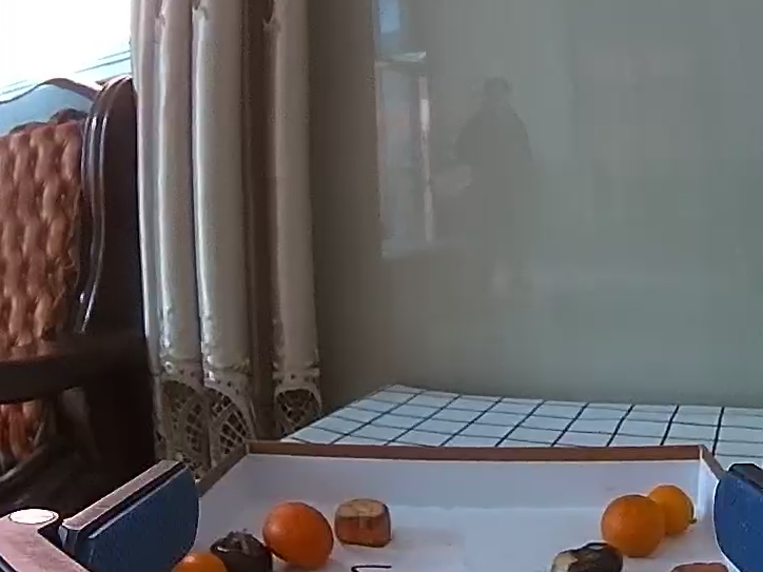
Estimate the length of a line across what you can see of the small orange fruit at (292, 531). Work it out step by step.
Actual size ≈ 4.4 cm
Endpoints: (265, 518), (331, 551)
Size in the image = √((331 − 265)² + (551 − 518)²) = 74 px
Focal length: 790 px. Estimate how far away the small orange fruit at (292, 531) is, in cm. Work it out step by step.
Distance = focal length × actual size / size in the image = 790 × 4.4 / 74 = 47.0 cm
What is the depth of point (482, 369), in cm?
89.8
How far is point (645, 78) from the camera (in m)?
0.80
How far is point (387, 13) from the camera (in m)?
0.91
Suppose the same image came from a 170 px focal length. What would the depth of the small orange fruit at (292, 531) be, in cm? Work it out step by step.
Distance = focal length × actual size / size in the image = 170 × 4.4 / 74 = 10.1 cm
